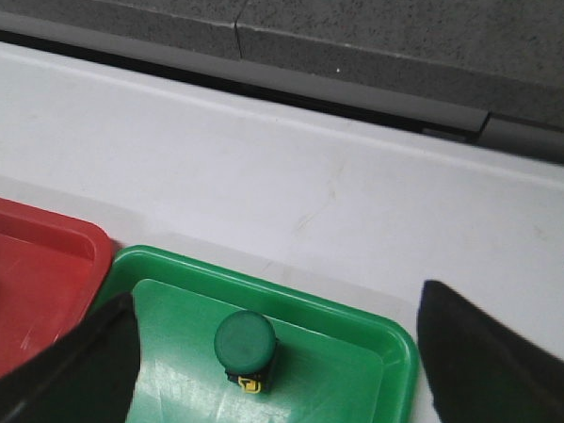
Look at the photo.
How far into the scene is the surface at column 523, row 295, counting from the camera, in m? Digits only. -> 0.37
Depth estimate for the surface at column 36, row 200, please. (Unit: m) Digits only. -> 0.43
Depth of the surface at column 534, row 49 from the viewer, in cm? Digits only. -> 36
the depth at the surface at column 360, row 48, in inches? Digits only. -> 15
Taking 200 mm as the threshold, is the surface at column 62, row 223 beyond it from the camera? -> yes
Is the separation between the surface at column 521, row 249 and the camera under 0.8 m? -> yes
